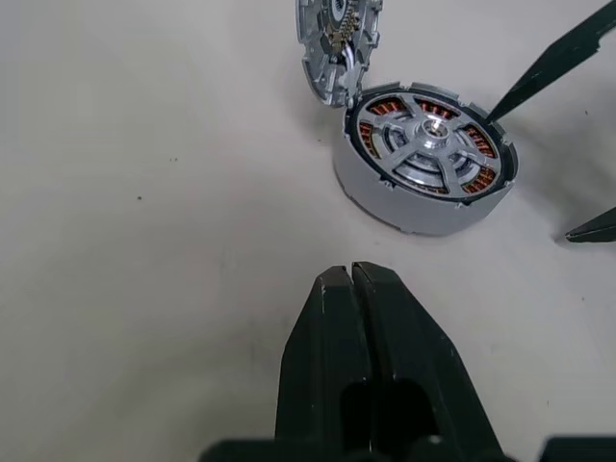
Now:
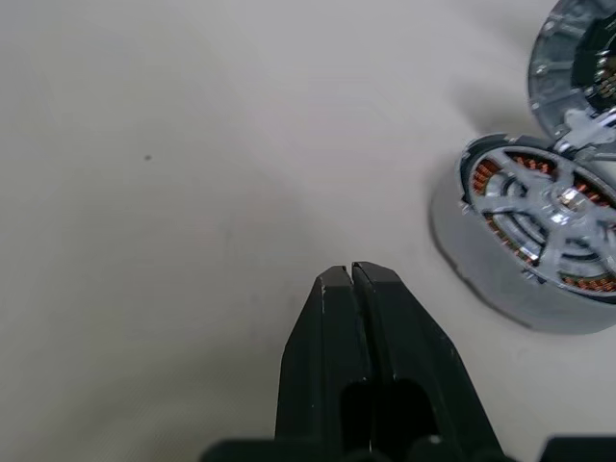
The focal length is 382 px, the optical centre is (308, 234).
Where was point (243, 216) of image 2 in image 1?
[218, 242]
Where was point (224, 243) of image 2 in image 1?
[202, 272]
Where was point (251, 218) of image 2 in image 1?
[226, 244]
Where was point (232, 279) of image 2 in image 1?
[211, 306]
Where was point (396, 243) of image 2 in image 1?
[366, 255]
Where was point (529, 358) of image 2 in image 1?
[497, 354]
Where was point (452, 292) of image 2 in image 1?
[422, 297]
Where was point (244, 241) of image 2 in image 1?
[221, 267]
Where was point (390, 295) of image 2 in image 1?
on the gripper
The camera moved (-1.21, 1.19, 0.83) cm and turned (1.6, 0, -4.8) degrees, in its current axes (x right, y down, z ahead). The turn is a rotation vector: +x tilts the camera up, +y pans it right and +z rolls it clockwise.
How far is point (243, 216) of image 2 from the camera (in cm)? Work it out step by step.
In image 1: (218, 242)
Lens distortion: small
Without the rotation = (218, 242) rotated by (-1.6, 0, 4.8) degrees = (217, 245)
Parallax in y = 245 - 216 = 29 px
Pixels from centre = 245 - 234 = 11 px
Depth = (focal length * move down - pixels from centre * move ahead) / parallax = (382 * 1.19 - 11 * 0.83) / 29 = (454.58 - 9.13) / 29 = 445.45 / 29 = 15.4 cm
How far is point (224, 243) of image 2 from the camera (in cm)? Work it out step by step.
In image 1: (202, 272)
Lens distortion: small
Without the rotation = (202, 272) rotated by (-1.6, 0, 4.8) degrees = (198, 274)
Parallax in y = 274 - 243 = 31 px
Pixels from centre = 274 - 234 = 40 px
Depth = (focal length * move down - pixels from centre * move ahead) / parallax = (382 * 1.19 - 40 * 0.83) / 31 = (454.58 - 33.2) / 31 = 421.38 / 31 = 13.6 cm
